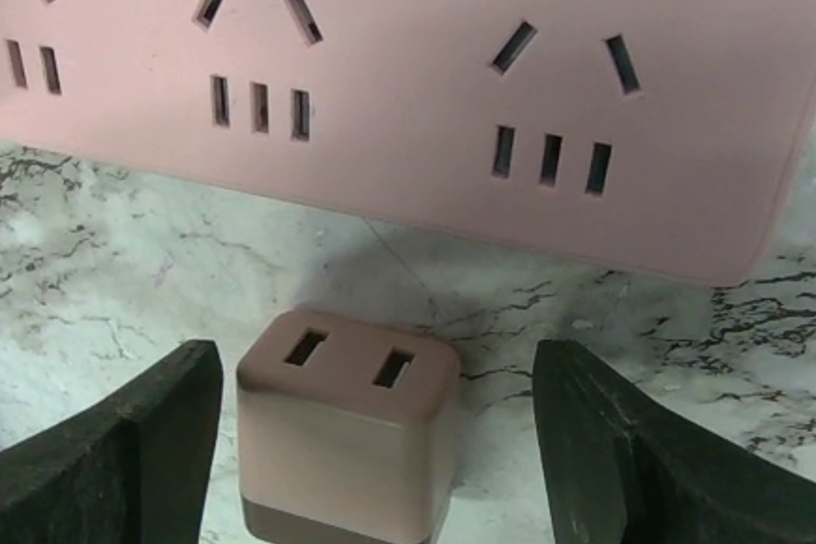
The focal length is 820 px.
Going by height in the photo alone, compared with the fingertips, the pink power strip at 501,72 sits higher.
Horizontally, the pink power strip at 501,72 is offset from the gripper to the right.
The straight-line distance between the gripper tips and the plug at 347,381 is 8 mm.
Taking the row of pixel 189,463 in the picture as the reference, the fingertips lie above it.
